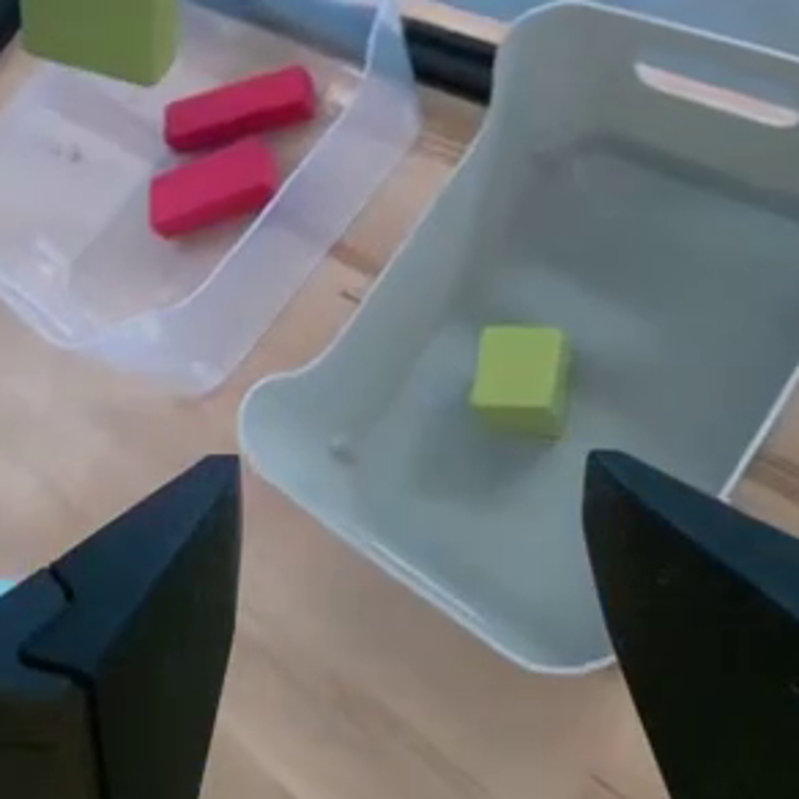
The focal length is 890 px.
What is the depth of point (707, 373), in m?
0.321
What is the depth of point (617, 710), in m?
0.289
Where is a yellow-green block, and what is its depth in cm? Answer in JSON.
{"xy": [521, 365], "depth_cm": 31.8}
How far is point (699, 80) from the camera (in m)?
0.302
